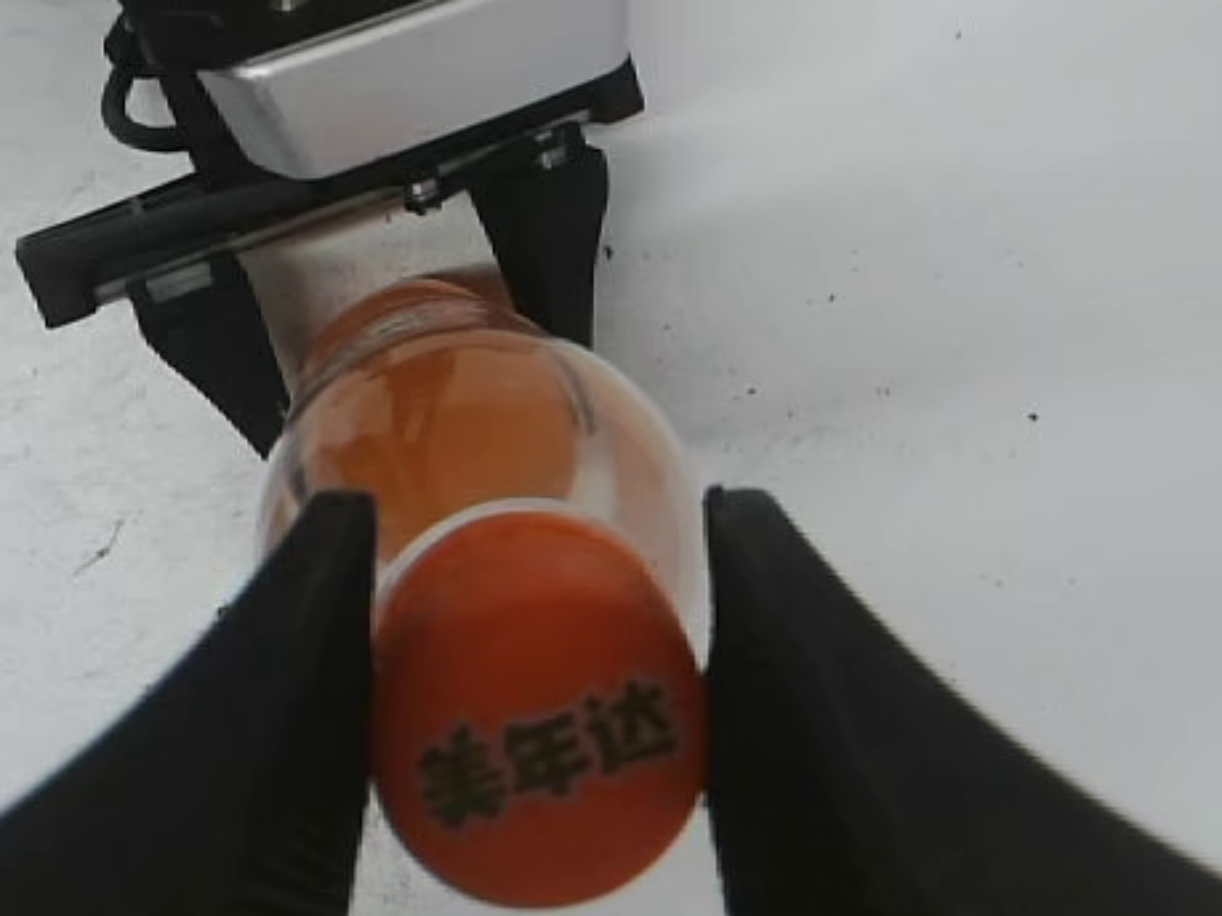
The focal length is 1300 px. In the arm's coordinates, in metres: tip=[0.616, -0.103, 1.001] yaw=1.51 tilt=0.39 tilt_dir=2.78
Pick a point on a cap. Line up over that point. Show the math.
Cap: at (539, 712)
Spot straight below the gripper: (545, 602)
Offset right in the image ≈ -0.003 m
Offset up in the image ≈ -0.005 m
Image right, in the arm's axes = (cos(yaw), sin(yaw)) = (cos(1.51), sin(1.51)) = (0.061, 0.998)
Image up, in the arm's axes = (-sin(yaw), cos(yaw)) = (-0.998, 0.061)
Move = offset right × image right + offset up × image up = -0.003 × (0.061, 0.998) + (-0.005) × (-0.998, 0.061) = (0.005, -0.003) m
Goal = tip + move = (0.616, -0.103) + (0.005, -0.003) = (0.621, -0.106) m
Length of the move = √(0.005² + (-0.003)²) = 0.006 m
Lined up to begin with (within 0.02 m)? 0.006 < 0.02, so yes
